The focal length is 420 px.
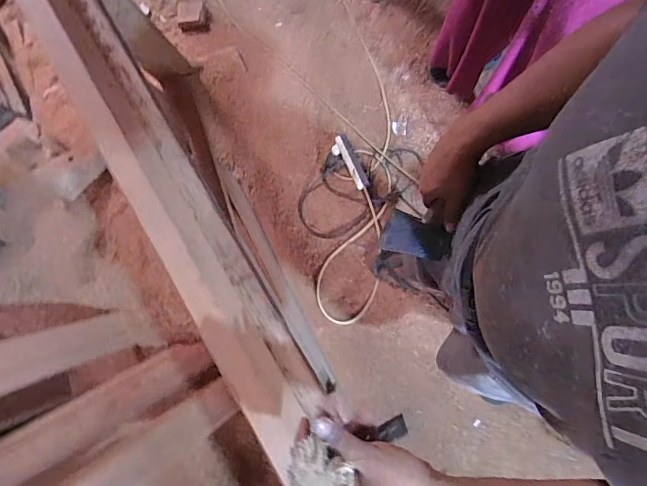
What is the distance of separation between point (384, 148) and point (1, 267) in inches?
48.14

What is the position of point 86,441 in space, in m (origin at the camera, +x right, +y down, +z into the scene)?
(-0.496, 0.416, 0.888)

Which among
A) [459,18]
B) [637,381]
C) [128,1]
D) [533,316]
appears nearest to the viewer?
[637,381]

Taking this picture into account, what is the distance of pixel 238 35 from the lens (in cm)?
154.5

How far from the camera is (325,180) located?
1.481 metres

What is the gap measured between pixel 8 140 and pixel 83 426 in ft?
3.093

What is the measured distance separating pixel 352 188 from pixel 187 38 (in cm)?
85.1

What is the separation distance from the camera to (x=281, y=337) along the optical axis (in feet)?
2.234

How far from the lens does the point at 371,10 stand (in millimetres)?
1560

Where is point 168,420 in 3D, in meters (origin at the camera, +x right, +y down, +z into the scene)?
(-0.374, 0.430, 1.026)

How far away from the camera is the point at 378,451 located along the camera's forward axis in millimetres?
379

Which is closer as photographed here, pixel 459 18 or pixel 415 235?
pixel 415 235

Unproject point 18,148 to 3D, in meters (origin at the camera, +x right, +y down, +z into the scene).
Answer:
(-0.934, -0.288, 1.299)

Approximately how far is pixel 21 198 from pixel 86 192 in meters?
0.181

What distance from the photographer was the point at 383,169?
144.2cm

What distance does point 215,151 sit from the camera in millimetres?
1415

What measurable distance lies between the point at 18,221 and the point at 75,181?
199 millimetres

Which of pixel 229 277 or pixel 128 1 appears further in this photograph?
pixel 128 1

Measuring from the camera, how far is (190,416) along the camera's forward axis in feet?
3.502

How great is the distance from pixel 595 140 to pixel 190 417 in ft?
3.542

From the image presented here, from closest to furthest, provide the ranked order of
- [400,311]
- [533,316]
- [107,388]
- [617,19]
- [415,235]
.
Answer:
[533,316] < [617,19] < [415,235] < [107,388] < [400,311]

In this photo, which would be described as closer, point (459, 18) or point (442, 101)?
point (459, 18)

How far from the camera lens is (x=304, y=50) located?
5.117 ft
